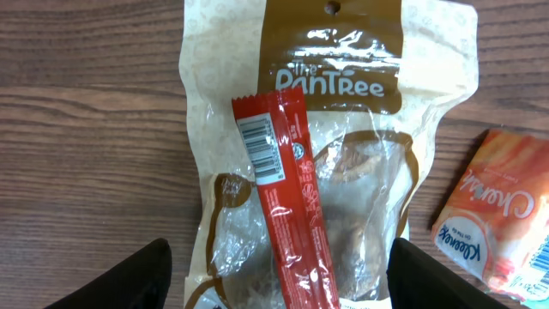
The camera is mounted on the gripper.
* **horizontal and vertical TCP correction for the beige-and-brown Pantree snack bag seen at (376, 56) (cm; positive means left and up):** [-5.0, 5.6]
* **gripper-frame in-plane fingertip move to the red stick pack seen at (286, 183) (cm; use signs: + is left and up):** [-0.6, 0.1]
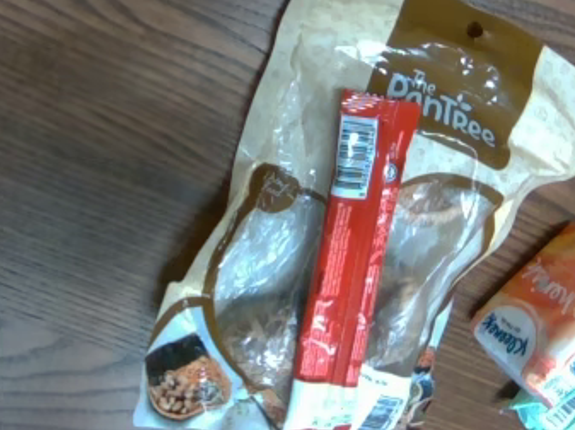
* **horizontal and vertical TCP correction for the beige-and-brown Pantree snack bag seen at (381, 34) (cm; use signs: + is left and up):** [-4.3, 0.9]
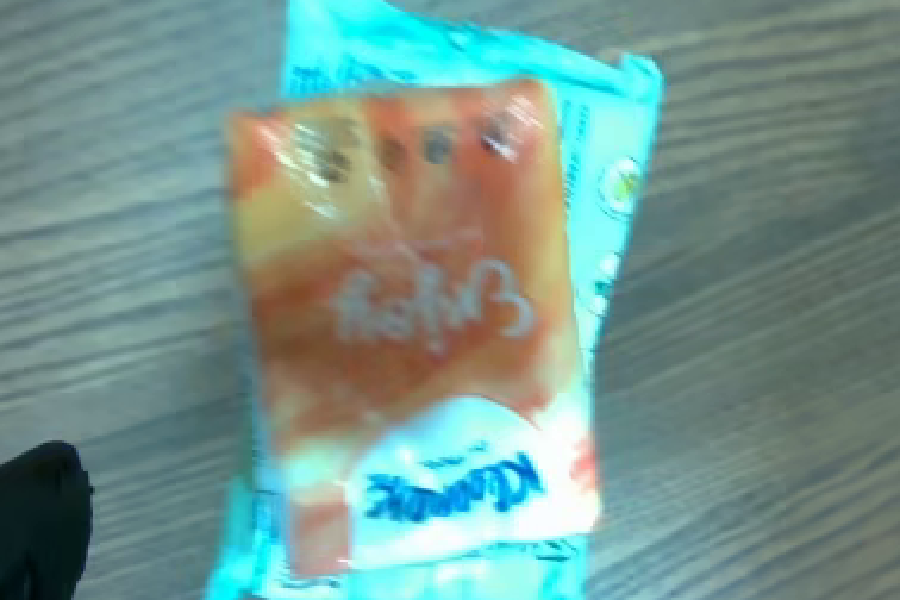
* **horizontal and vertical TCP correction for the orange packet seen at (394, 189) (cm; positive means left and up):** [1.3, 2.4]
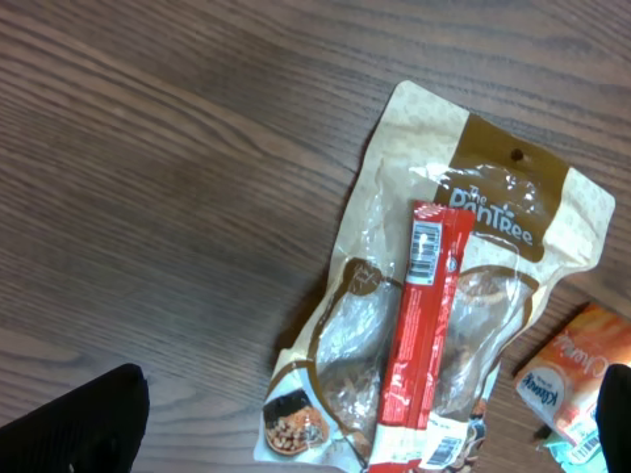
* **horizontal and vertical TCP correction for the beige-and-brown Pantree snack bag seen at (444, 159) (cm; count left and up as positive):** [-4.3, 0.8]
